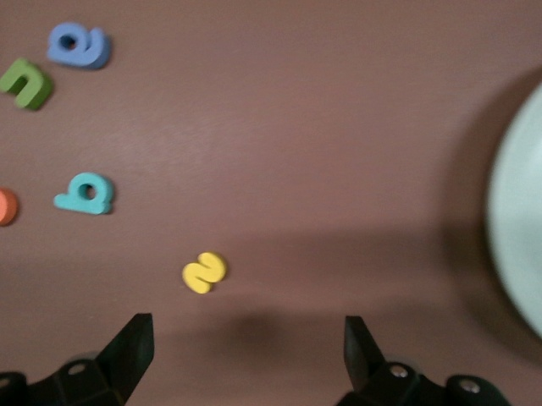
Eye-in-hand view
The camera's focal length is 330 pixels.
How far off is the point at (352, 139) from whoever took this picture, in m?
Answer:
Somewhere near 0.203 m.
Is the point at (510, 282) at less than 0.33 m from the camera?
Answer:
yes
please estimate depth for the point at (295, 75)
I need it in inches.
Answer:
Its depth is about 8.0 in.
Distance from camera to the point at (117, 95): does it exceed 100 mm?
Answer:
yes
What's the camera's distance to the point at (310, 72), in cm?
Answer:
Around 20.3 cm.
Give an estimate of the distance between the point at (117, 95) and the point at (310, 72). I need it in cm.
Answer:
Roughly 12.3 cm in a straight line.
